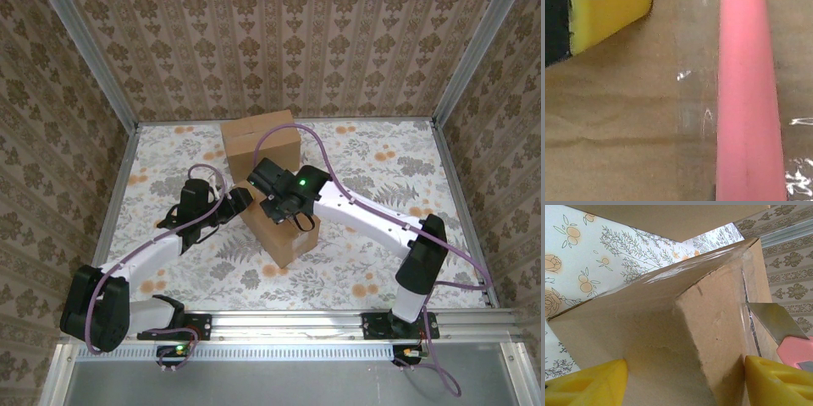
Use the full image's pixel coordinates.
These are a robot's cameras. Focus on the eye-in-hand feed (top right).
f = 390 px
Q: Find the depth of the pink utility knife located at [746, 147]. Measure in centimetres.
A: 6.7 cm
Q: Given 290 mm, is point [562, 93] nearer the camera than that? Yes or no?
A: yes
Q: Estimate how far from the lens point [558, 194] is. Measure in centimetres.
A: 11.9 cm
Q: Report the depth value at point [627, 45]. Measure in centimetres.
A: 12.3 cm
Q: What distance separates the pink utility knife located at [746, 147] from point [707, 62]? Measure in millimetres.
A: 56 mm
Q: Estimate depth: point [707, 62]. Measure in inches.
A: 4.7 in
